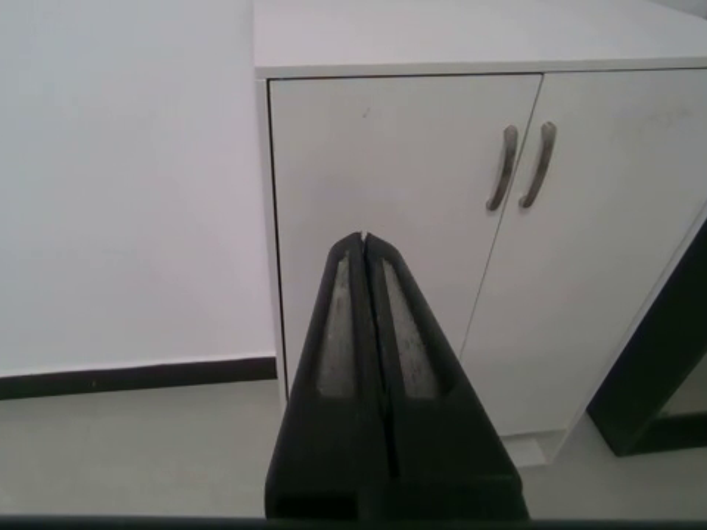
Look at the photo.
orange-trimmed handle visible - No
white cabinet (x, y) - <445, 192>
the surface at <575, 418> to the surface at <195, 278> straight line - 711 millimeters
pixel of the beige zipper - Not in this picture
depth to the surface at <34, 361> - 928 millimeters
